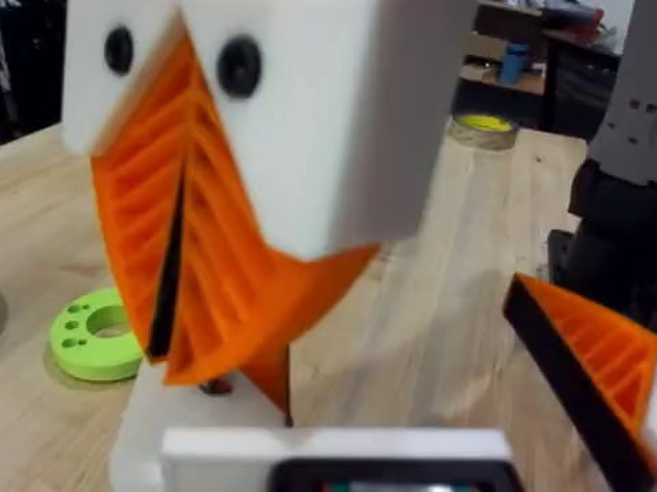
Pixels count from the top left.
**Quick one: depth of the surface at (203,134)? Roughly is fine. Tell me briefly.**
11cm or so.

**Would you say the surface at (126,107) sits under 20cm away from the camera?**
yes

**The surface at (340,175) or the holder located at (155,416), which one's closer? Tell me briefly.**
Looks like the surface at (340,175).

**depth from camera for the surface at (130,200)
Roughly is fine. Tell me briefly.**
13cm or so.

